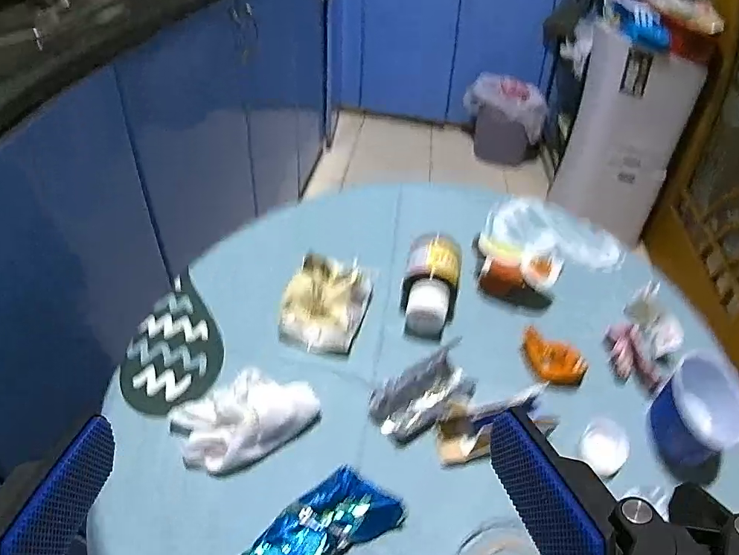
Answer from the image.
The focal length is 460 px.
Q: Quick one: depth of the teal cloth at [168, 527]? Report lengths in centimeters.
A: 24.2cm
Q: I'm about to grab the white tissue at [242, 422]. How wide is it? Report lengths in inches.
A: 1.9in
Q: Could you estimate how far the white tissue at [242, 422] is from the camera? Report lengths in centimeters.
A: 26.3cm
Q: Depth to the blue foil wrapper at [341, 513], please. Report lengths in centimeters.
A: 23.4cm
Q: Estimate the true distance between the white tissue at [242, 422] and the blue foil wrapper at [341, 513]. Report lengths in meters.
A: 0.079m
